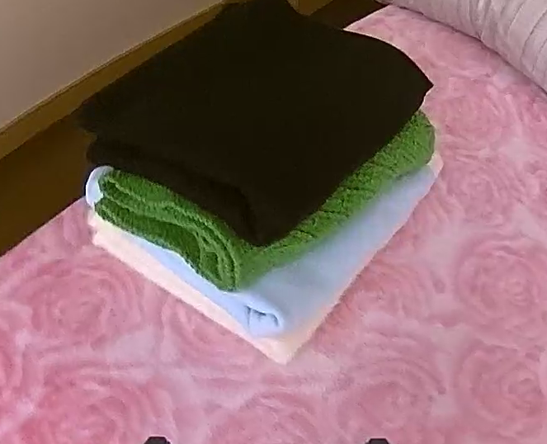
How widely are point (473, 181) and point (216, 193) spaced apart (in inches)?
14.52

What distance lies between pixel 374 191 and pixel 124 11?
139.8 cm

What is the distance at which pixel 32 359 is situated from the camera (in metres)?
0.495

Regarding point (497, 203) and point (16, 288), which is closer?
point (16, 288)

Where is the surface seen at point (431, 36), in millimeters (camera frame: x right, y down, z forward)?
(233, -281, 874)

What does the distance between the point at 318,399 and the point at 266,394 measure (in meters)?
0.043

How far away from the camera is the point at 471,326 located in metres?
0.560

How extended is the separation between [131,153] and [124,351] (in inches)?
6.65

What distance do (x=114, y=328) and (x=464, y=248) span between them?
0.361 meters

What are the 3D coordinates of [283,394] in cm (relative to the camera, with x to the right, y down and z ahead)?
(0.8, 14.1, 49.3)

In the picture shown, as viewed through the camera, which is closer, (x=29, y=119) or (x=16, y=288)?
(x=16, y=288)

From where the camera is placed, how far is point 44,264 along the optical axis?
56.3 centimetres

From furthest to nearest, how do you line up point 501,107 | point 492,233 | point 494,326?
1. point 501,107
2. point 492,233
3. point 494,326

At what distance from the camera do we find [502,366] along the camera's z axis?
53.2 centimetres

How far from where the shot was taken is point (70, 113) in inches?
65.80

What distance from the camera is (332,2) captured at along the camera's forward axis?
2.230 meters

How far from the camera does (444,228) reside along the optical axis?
639 millimetres

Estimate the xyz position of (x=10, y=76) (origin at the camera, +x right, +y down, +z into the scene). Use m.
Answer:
(-0.667, -0.389, 1.449)

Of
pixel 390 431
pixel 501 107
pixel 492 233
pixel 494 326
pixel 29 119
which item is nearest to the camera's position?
pixel 390 431

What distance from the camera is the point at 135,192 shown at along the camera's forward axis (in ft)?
1.577

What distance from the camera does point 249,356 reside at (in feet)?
1.692

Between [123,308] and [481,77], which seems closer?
[123,308]

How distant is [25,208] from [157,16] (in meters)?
0.751
